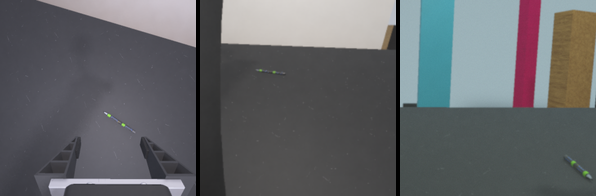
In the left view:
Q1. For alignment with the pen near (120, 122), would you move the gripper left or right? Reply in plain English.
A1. To reach the pen near (120, 122), the hand has to go right.

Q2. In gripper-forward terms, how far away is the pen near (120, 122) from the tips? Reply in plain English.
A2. The approach-axis offset between the TCP and the pen near (120, 122) is 21.3 cm.

